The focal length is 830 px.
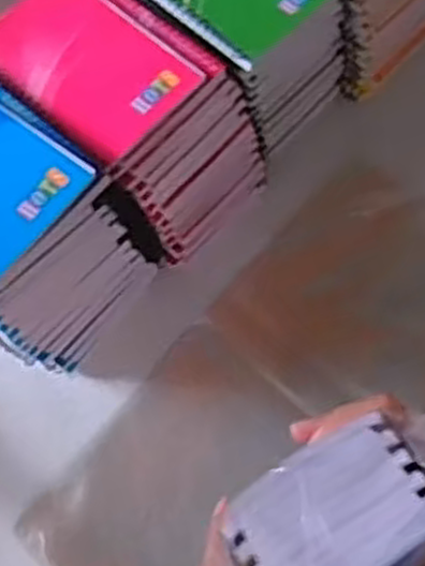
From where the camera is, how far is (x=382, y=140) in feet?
1.911

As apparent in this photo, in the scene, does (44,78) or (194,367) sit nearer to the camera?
(44,78)

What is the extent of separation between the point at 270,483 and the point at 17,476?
0.208 metres

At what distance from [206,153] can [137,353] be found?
0.137 meters

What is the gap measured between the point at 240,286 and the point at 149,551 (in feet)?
0.562

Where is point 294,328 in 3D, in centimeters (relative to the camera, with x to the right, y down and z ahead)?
(5.3, 2.9, 53.6)

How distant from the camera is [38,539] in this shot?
507 mm

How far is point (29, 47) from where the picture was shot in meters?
0.492

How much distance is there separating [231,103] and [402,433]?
0.224 metres

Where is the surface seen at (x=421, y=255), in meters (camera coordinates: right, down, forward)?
(0.137, -0.018, 0.536)

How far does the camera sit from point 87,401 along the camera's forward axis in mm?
535

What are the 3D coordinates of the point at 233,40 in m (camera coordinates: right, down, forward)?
(0.012, -0.141, 0.471)

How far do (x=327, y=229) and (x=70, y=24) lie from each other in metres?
0.214

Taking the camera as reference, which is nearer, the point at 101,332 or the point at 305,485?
the point at 305,485

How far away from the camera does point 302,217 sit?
56.9 centimetres

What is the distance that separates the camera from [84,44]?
0.488 meters

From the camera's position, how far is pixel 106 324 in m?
0.554

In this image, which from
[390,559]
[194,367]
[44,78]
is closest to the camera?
[390,559]

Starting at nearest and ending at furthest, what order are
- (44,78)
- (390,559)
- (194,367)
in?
(390,559) → (44,78) → (194,367)

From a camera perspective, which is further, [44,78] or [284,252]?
[284,252]

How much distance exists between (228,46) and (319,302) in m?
0.175

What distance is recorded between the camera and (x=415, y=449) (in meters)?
0.376

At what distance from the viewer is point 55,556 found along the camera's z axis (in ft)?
1.651
